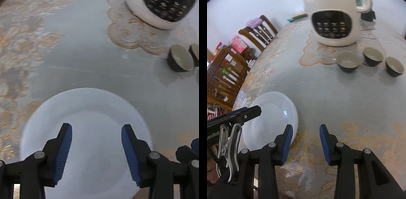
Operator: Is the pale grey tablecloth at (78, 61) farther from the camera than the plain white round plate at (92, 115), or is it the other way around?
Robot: The pale grey tablecloth
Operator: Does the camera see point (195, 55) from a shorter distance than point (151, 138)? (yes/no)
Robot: No
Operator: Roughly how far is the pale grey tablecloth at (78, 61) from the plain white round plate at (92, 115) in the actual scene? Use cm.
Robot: 8.8 cm
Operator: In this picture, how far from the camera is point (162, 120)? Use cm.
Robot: 21.5 cm
